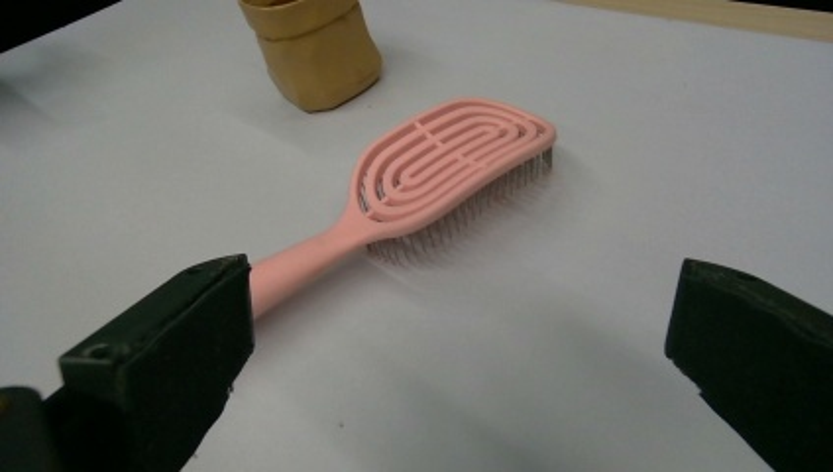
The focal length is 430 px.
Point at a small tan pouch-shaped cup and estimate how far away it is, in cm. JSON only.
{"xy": [319, 52], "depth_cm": 28.5}
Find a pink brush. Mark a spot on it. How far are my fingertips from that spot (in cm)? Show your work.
Where the fingertips would meet: at (449, 260), depth ~ 11.2 cm
Pink brush: at (466, 152), depth ~ 21.7 cm
Ahead = object depth - fingertip depth = 21.7 - 11.2 = 10.5 cm
Right of the fingertips ~ 1.7 cm
Down from the fingertips ~ -4.9 cm
Distance = sqrt(ahead**2 + right**2 + down**2) = sqrt(10.5**2 + 1.7**2 + (-4.9)**2) = 11.7 cm
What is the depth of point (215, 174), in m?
0.291
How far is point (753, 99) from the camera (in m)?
0.253
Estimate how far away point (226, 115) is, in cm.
33.5
